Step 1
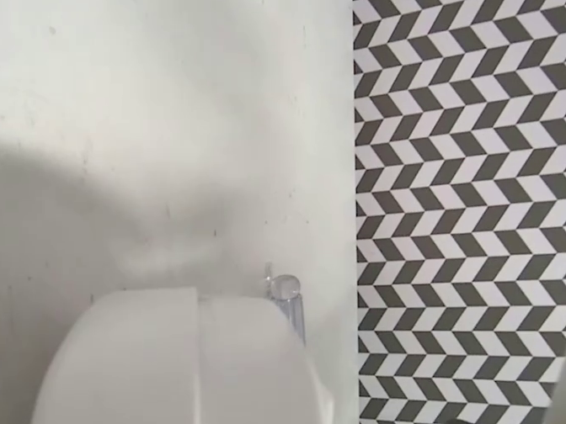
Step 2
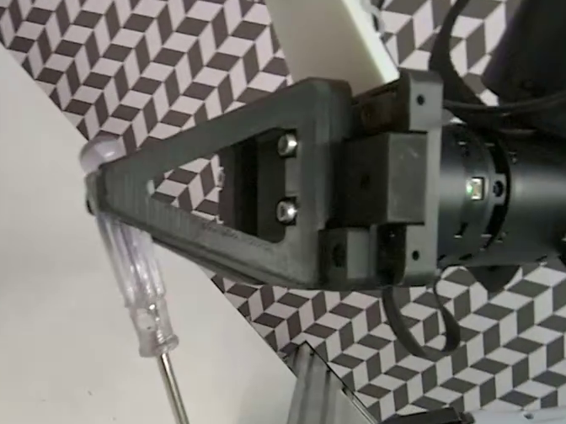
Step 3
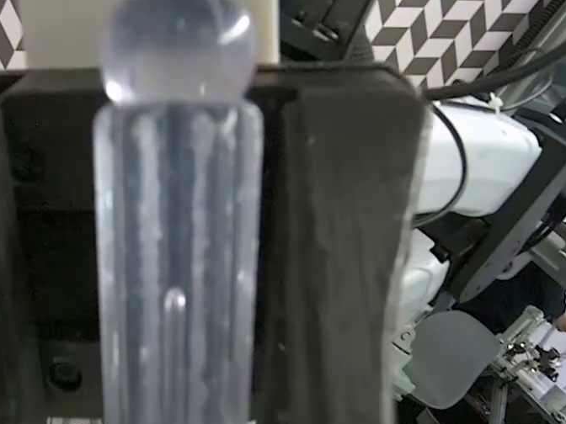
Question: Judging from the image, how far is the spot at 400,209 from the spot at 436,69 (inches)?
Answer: 25.7

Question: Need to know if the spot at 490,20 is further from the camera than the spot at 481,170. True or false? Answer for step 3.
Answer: true

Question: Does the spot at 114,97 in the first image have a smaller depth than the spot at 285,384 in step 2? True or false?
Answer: true

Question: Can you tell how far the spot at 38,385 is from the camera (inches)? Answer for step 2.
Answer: 13.0

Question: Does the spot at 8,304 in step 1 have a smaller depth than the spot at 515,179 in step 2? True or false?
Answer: true

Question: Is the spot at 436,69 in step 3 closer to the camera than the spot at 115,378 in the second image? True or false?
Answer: false

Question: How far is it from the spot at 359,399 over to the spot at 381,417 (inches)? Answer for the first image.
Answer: 1.2

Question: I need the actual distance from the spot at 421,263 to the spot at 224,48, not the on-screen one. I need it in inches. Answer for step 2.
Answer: 20.5

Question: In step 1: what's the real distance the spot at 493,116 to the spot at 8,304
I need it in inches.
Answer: 25.7

